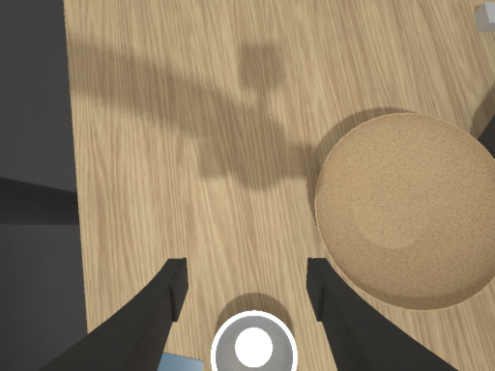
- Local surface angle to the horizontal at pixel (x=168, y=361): 0°
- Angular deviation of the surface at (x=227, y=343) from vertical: 51°
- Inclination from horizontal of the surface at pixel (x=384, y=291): 49°
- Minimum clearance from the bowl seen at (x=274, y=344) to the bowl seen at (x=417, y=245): 7.6 centimetres
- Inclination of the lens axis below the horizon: 81°
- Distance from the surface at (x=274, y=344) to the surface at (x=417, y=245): 18.6 centimetres
